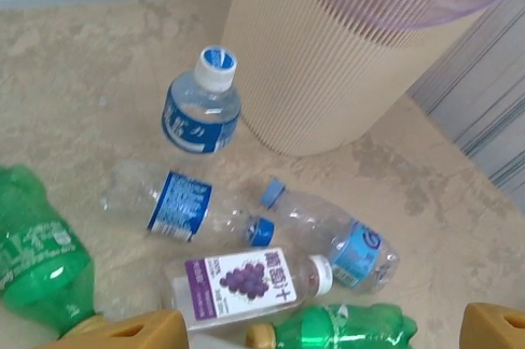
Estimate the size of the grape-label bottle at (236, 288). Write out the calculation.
True span ≈ 15.6 cm
Opposite edges: (162, 299), (332, 275)
Span in pixels = √((332 - 162)² + (299 - 275)²) = 172 px
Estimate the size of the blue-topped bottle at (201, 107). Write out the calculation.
True span ≈ 9.5 cm
Opposite edges: (191, 152), (217, 46)
Span in pixels = √((217 - 191)² + (152 - 46)²) = 109 px
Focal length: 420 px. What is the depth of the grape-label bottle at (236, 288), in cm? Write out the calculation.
Depth = focal length × true span / span in pixels = 420 × 15.6 / 172 = 38.1 cm
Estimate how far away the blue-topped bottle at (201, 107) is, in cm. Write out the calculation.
Depth = focal length × true span / span in pixels = 420 × 9.5 / 109 = 36.6 cm
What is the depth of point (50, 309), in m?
0.287
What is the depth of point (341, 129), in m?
0.520
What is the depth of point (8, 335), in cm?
30.4
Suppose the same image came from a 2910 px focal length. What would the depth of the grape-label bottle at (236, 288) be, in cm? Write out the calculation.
Depth = focal length × true span / span in pixels = 2910 × 15.6 / 172 = 263.9 cm
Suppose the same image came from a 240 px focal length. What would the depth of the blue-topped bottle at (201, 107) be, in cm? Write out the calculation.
Depth = focal length × true span / span in pixels = 240 × 9.5 / 109 = 20.9 cm
